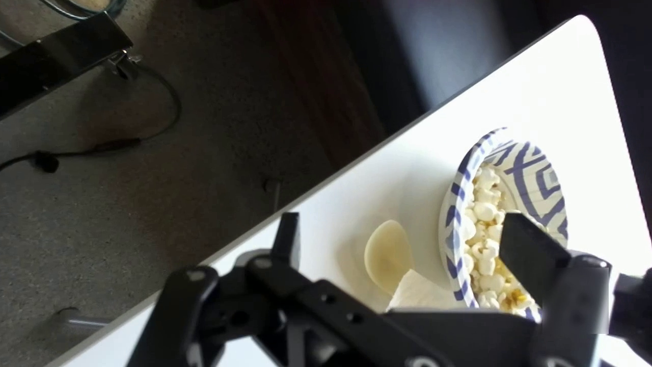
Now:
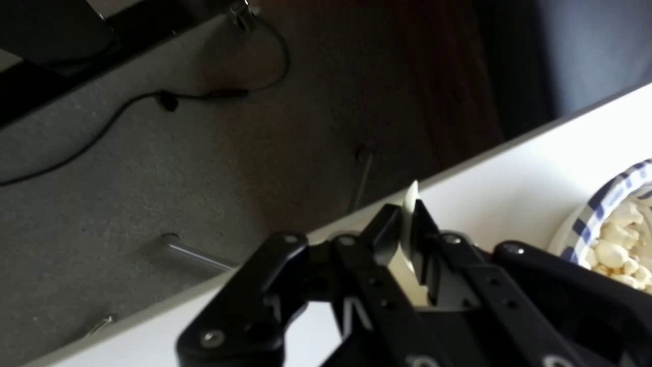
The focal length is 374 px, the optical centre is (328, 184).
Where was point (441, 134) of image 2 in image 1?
[339, 155]
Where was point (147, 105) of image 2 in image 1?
[20, 170]
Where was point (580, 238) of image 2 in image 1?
[458, 197]
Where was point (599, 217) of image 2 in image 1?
[467, 179]
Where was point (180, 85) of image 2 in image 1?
[58, 143]
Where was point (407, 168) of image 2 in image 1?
hidden
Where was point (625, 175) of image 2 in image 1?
[479, 145]
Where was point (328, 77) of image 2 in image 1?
[223, 116]
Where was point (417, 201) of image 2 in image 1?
moved
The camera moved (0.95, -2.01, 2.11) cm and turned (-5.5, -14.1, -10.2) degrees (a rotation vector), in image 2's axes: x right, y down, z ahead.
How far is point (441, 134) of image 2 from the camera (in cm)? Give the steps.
In image 1: (339, 155)
Lens distortion: small
Corrected for the turn = (339, 155) rotated by (5.5, 14.1, 10.2) degrees = (443, 128)
Shift in y = 128 - 134 = -6 px, too small to triangulate
Depth ≈ 92.0 cm
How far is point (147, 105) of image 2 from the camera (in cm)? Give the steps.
In image 1: (20, 170)
Lens distortion: small
Corrected for the turn = (20, 170) rotated by (5.5, 14.1, 10.2) degrees = (156, 99)
Shift in x = 156 - 147 = 9 px, too small to triangulate
Depth ≈ 79.3 cm
